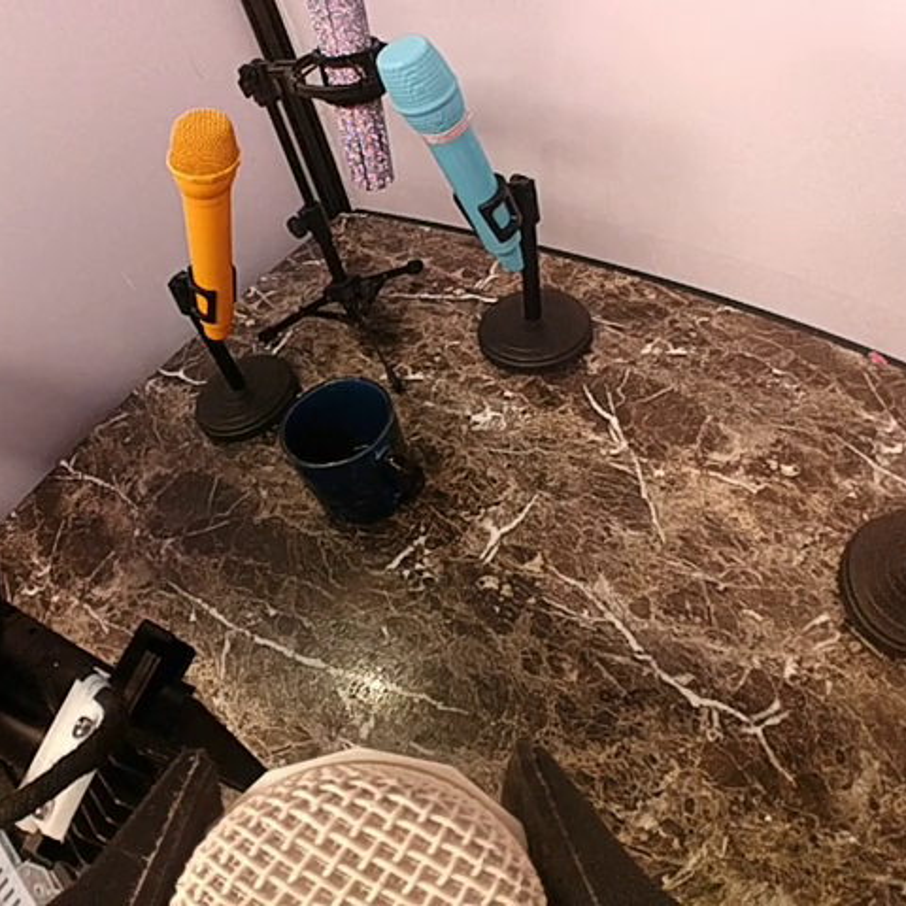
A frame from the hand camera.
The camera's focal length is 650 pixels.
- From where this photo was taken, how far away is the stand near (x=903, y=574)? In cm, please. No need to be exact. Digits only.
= 33
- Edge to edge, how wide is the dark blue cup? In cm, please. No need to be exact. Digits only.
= 8
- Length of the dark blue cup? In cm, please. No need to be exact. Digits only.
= 11
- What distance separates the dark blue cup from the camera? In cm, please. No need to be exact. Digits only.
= 53
